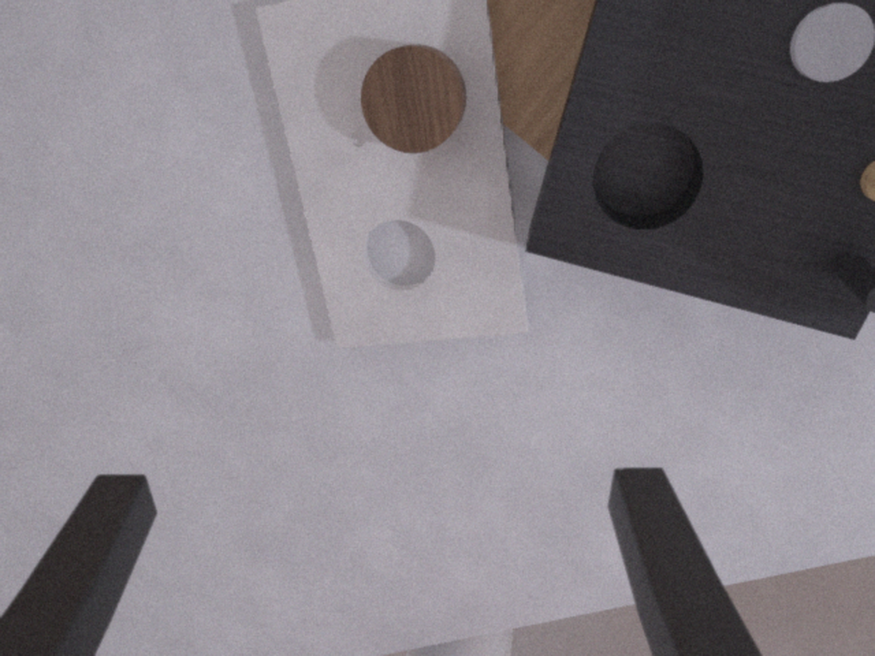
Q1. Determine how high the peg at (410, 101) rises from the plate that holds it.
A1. 19 millimeters.

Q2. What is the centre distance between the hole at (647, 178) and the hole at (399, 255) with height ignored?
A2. 147 millimeters.

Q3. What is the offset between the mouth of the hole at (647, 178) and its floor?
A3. 27 millimeters.

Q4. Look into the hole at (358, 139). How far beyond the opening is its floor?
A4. 3 millimeters.

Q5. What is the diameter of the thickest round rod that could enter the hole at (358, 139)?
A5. 9 millimeters.

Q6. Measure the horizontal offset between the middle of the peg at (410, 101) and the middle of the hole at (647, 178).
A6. 125 millimeters.

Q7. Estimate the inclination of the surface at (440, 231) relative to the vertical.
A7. 90 deg.

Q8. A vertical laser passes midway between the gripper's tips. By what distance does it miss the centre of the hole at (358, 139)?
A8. 87 millimeters.

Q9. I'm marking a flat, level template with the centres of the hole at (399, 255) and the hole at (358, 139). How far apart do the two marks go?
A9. 72 millimeters.

